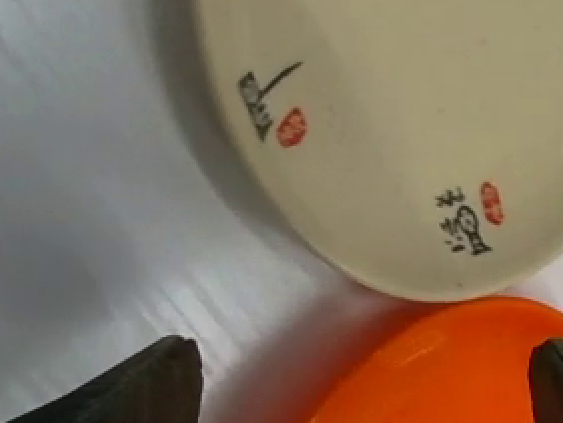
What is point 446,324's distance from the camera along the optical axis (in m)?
0.197

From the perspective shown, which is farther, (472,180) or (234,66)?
(472,180)

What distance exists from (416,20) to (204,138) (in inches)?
2.49

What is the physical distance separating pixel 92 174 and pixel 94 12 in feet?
0.100

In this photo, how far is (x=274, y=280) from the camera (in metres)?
0.184

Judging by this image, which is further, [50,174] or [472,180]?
[472,180]

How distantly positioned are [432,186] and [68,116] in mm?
93

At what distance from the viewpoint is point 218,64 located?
15.8 centimetres

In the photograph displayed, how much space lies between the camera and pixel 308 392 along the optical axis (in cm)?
19.4

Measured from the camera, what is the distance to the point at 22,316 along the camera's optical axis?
157 mm

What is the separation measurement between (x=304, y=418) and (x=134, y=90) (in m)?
0.082

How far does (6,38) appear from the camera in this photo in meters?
0.149

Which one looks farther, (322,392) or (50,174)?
(322,392)

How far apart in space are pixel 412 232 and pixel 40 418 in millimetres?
116

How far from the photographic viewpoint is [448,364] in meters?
0.208

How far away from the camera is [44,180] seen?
15.5 centimetres

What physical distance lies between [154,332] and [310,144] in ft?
0.179

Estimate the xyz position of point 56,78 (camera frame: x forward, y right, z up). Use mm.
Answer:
(154, -41, 24)

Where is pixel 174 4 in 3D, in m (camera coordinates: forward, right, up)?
(0.163, -0.021, 0.041)

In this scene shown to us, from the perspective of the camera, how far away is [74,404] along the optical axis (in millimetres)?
114

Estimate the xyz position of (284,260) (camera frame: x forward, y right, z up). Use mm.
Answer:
(185, 1, -12)
